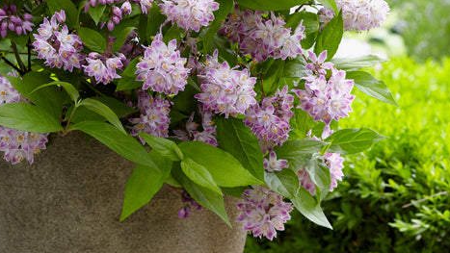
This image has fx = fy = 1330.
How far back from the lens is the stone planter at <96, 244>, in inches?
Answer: ~58.1 in
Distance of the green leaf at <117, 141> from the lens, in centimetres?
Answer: ~130.1 cm
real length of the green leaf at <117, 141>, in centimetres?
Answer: ~9.2 cm
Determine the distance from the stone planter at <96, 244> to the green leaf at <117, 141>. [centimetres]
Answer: ~21.8 cm
